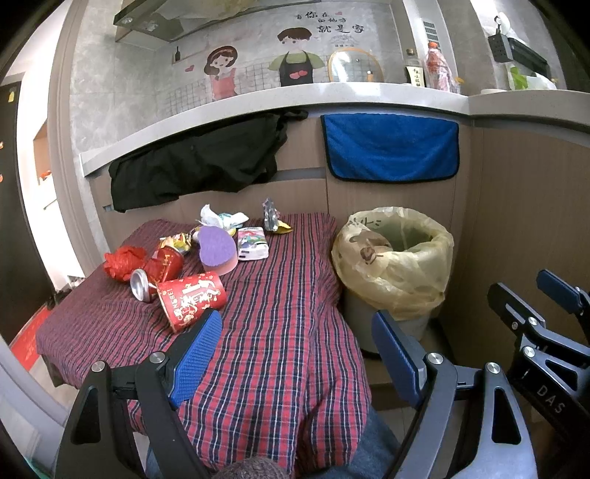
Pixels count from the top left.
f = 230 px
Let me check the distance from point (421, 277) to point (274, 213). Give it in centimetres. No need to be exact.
About 33 centimetres.
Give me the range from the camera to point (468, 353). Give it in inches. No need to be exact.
About 18 inches.
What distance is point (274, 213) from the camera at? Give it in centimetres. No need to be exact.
About 50 centimetres.
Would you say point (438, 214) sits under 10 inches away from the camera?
No.
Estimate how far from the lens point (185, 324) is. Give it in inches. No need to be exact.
About 10 inches.
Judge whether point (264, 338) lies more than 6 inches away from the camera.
Yes.
